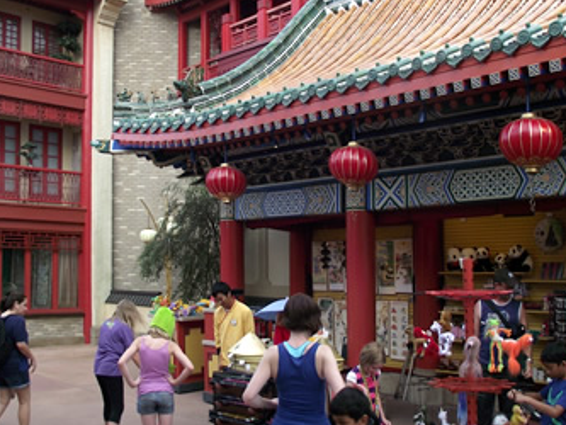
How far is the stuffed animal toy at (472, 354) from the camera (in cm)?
567.6
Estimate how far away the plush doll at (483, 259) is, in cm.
1007.8
